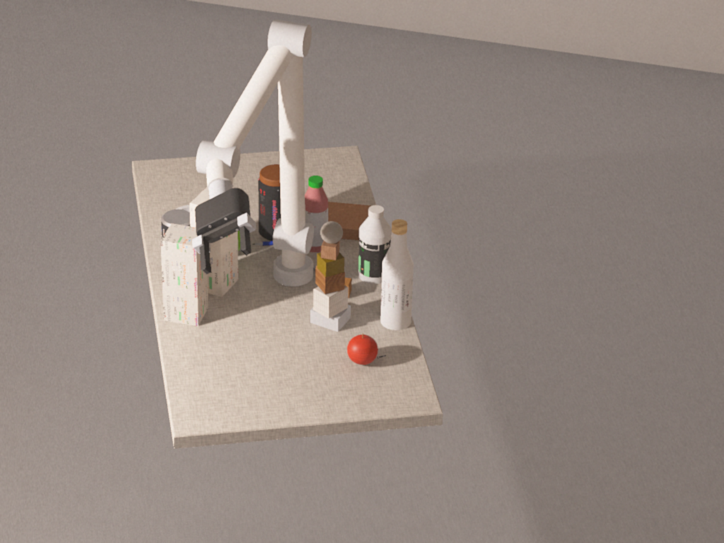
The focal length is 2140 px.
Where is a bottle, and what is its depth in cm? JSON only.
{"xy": [373, 245], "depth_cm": 427.8}
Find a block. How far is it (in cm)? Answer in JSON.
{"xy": [330, 265], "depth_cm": 411.8}
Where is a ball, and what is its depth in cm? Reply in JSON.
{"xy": [331, 232], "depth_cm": 408.3}
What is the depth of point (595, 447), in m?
4.966
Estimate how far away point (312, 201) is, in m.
4.355
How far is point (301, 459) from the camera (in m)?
4.907
